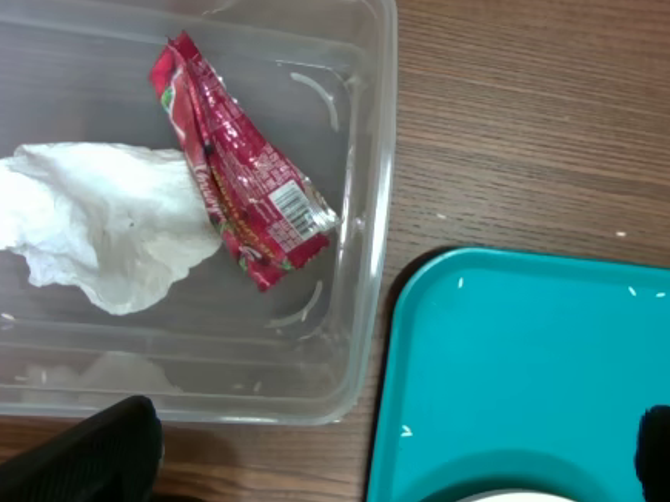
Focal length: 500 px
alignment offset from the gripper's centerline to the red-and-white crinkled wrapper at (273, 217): Left: 71 millimeters and down: 36 millimeters.
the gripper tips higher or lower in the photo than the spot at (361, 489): Higher.
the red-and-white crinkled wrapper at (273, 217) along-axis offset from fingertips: 187 millimeters.
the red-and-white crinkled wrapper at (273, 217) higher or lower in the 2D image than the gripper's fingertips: Higher.
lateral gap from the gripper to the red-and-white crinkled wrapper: Left: 71 millimeters.
